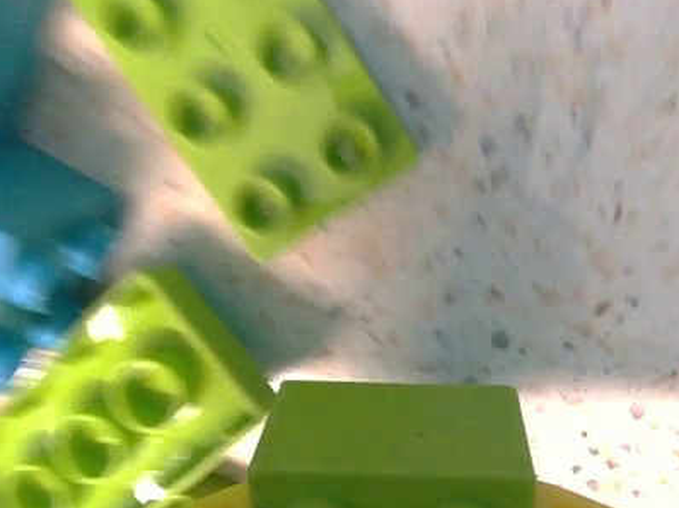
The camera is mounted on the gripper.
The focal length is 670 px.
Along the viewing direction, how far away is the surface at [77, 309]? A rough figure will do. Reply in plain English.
12 cm or so.
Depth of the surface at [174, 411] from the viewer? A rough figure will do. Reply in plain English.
Roughly 11 cm from the viewpoint.
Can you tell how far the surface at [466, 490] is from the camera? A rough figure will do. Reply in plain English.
The depth is 7 cm.
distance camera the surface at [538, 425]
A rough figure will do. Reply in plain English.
12 cm, roughly.
